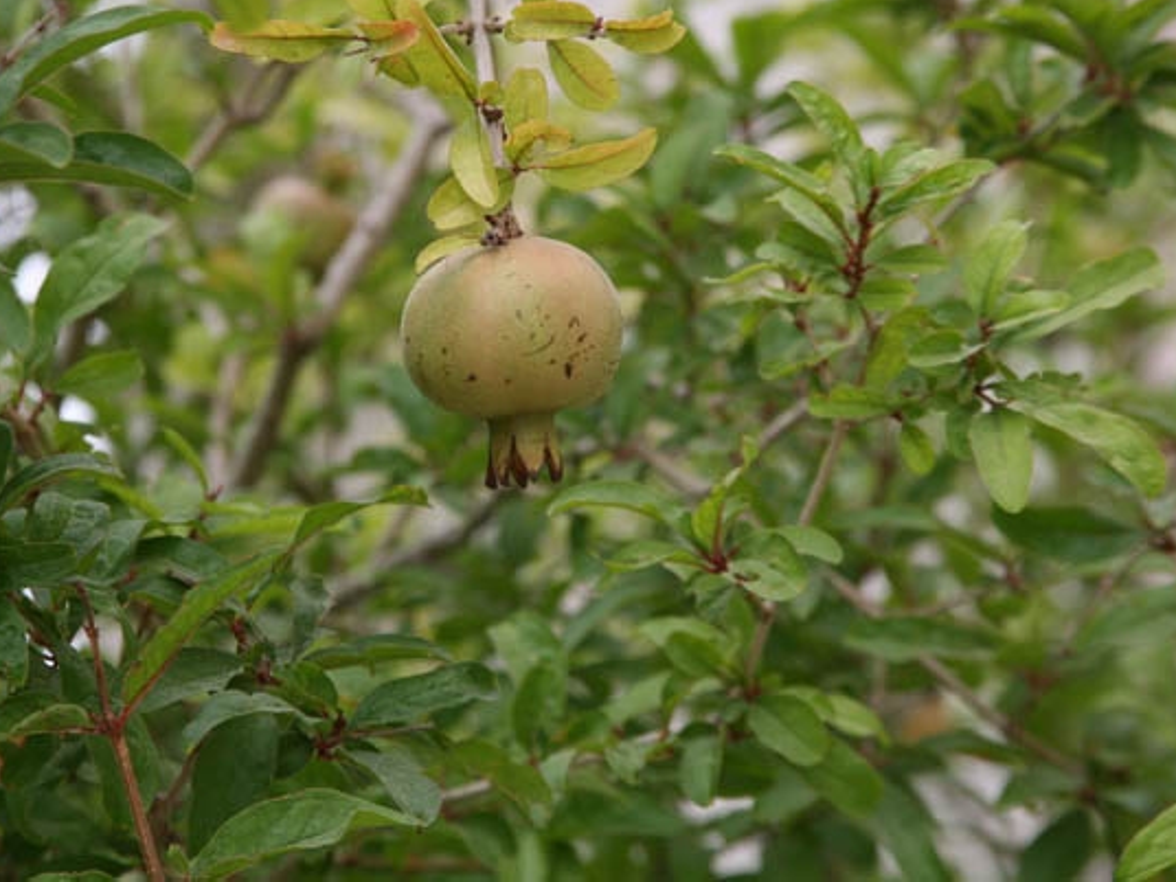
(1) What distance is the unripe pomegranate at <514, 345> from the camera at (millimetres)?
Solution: 665
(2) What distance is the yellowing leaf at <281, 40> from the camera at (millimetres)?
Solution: 675
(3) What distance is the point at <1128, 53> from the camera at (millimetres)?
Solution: 912
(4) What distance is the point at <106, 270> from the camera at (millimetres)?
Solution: 801
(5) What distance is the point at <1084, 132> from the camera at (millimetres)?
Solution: 939
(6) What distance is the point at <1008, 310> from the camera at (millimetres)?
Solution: 738
